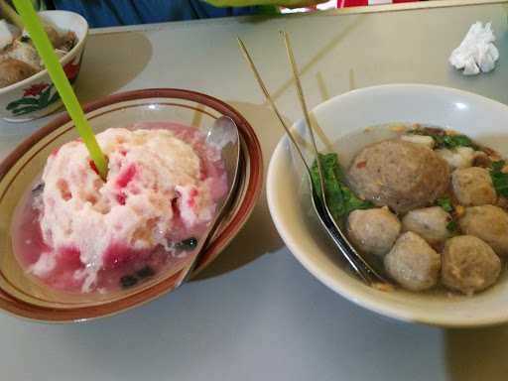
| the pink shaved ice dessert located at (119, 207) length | 6.1in |
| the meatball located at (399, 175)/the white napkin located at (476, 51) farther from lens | The white napkin |
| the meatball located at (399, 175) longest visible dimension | 2.6in |
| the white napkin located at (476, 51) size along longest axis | 2.0in |
